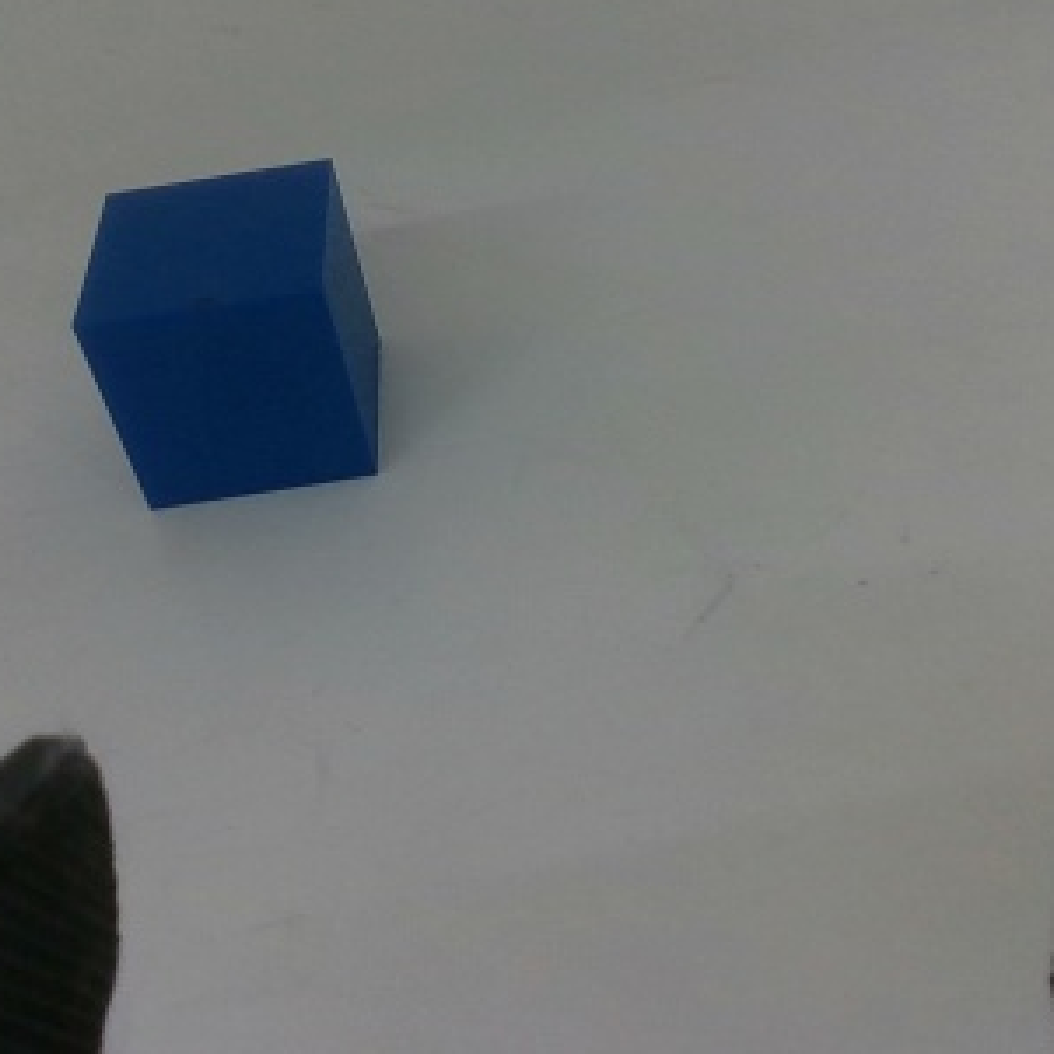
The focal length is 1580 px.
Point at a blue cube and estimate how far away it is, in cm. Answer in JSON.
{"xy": [229, 337], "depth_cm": 31.5}
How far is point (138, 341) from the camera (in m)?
0.314
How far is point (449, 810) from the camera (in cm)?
27.2
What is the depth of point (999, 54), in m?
0.442
